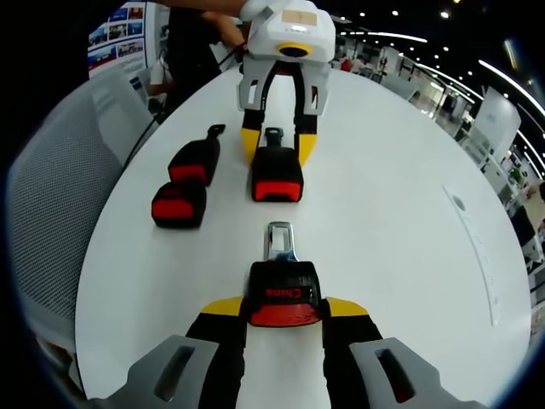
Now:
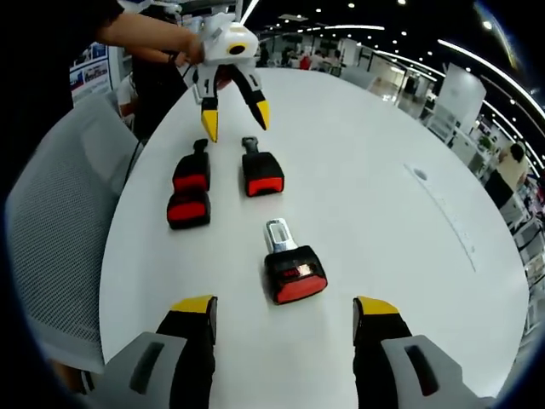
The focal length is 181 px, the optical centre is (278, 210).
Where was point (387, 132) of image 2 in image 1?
[427, 148]
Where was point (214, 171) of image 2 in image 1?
[221, 163]
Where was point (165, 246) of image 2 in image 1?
[147, 244]
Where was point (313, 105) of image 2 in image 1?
[351, 105]
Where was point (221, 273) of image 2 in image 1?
[200, 293]
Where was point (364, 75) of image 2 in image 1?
[404, 86]
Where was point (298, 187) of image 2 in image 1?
[318, 195]
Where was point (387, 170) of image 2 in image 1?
[426, 193]
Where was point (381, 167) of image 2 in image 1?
[420, 188]
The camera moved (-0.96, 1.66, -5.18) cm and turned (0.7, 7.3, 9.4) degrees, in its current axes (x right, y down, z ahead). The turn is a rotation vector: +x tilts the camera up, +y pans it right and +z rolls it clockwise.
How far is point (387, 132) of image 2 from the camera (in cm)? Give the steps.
In image 1: (427, 148)
Lens distortion: too large to triangulate
Depth by eye ≈ 45.2 cm
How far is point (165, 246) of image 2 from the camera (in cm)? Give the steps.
In image 1: (147, 244)
Lens distortion: too large to triangulate
Depth by eye ≈ 18.0 cm
